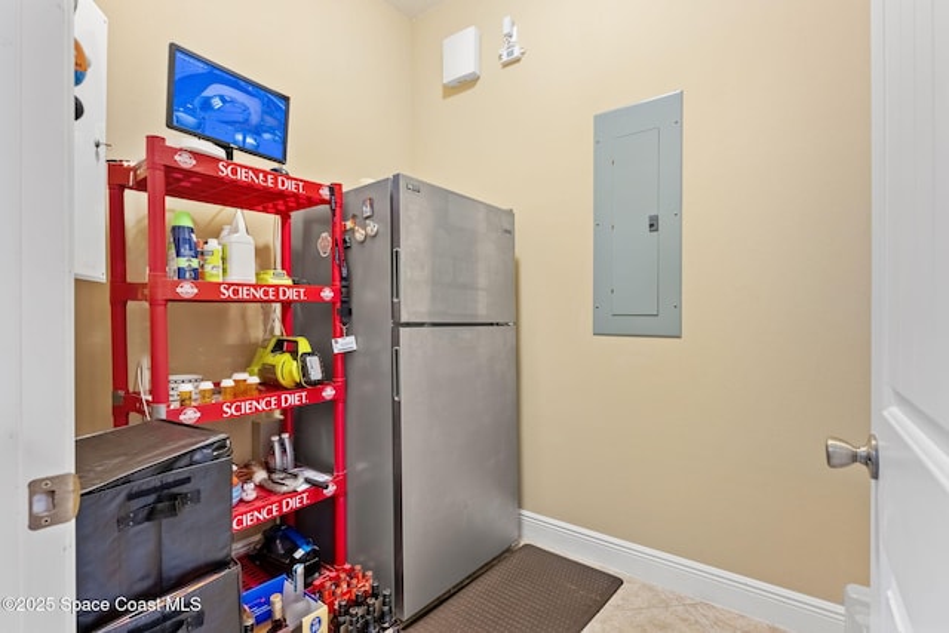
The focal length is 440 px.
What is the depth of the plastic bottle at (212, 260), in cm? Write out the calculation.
Edge pixels: (212, 238), (212, 281)
Real span ≈ 14.9 cm
Apparent span = 281 - 238 = 43 px
Distance = focal length × real span / apparent span = 440 × 14.9 / 43 = 152.5 cm
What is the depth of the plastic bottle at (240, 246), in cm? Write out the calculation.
Edge pixels: (236, 210), (243, 283)
Real span ≈ 26.5 cm
Apparent span = √((243 - 236)² + (283 - 210)²) = 73 px
Distance = focal length × real span / apparent span = 440 × 26.5 / 73 = 159.7 cm
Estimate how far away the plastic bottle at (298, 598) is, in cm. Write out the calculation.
Edge pixels: (297, 564), (297, 628)
Real span ≈ 22.6 cm
Apparent span = 628 - 564 = 64 px
Distance = focal length × real span / apparent span = 440 × 22.6 / 64 = 155.4 cm
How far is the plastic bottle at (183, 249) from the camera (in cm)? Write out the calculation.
Edge pixels: (183, 211), (183, 280)
Real span ≈ 22.9 cm
Apparent span = 280 - 211 = 69 px
Distance = focal length × real span / apparent span = 440 × 22.9 / 69 = 146.0 cm
